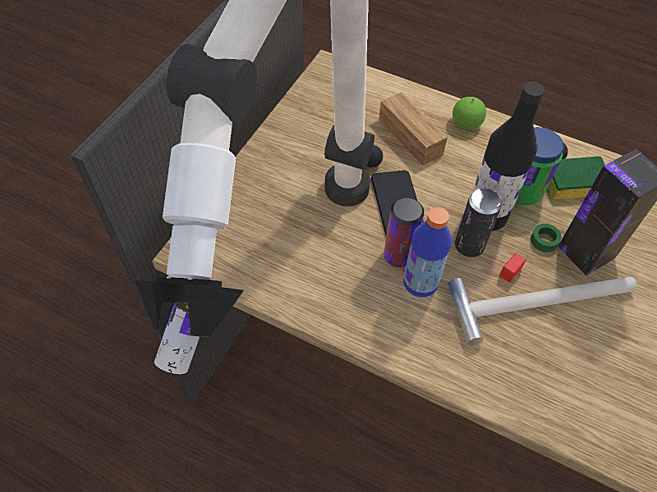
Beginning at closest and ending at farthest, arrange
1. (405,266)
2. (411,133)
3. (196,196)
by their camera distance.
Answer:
(196,196) < (405,266) < (411,133)

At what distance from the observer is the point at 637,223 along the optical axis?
1016 millimetres

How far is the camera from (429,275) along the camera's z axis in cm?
100.5

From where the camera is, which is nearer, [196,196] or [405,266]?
[196,196]

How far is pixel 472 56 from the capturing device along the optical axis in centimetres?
253.1

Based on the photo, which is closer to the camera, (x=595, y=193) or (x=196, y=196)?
(x=196, y=196)

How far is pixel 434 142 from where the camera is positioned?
3.908ft

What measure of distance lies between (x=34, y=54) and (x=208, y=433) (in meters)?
1.71

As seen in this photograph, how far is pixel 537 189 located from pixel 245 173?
53.7 cm

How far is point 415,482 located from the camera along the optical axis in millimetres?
1615

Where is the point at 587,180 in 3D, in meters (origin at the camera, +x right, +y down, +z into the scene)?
(0.474, -0.120, 1.166)

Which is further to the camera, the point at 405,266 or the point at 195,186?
the point at 405,266

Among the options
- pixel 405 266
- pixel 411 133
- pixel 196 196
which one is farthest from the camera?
pixel 411 133

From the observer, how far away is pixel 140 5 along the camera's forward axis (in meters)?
2.68

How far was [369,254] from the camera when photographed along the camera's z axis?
3.643 feet

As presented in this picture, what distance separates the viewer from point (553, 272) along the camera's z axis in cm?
109.6

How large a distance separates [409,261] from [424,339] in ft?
0.42

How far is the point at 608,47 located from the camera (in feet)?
8.45

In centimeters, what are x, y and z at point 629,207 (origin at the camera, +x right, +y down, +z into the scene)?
(44.2, -5.7, 93.7)

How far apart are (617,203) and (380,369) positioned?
17.19 inches

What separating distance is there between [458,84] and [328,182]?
4.806ft

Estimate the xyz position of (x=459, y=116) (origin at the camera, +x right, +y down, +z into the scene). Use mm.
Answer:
(256, -254, 1244)

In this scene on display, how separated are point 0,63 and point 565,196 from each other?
222.3 cm
